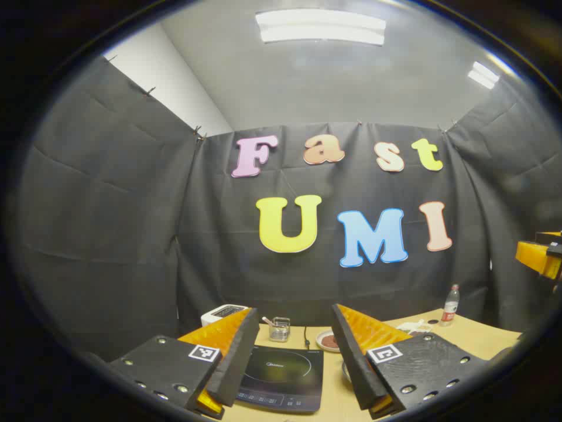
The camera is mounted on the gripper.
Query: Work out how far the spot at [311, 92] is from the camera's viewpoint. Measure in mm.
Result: 2025 millimeters
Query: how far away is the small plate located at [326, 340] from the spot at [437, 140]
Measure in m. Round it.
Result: 1.72 meters
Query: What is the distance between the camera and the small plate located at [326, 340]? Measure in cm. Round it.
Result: 61 centimeters
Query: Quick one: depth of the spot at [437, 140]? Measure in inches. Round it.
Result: 40 inches
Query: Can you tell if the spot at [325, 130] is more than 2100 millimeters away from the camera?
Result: No
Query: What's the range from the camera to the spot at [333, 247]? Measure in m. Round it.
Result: 0.93 meters
